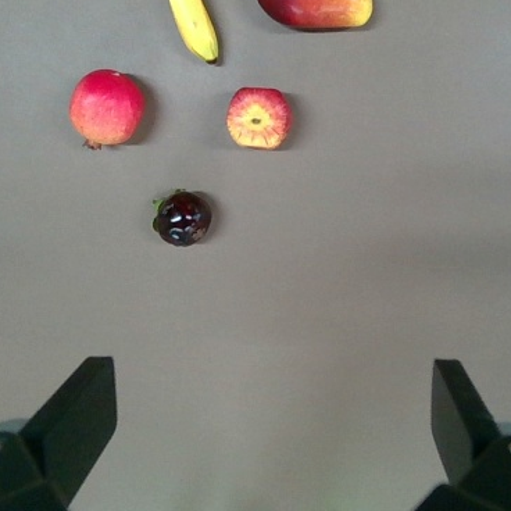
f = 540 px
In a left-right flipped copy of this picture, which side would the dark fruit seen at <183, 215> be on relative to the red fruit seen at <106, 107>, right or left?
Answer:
left
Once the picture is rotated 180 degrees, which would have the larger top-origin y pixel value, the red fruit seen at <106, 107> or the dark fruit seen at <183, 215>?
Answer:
the red fruit
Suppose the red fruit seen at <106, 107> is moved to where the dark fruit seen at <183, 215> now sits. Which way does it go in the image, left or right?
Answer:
right
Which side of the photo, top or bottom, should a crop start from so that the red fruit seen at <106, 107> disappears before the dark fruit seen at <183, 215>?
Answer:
top
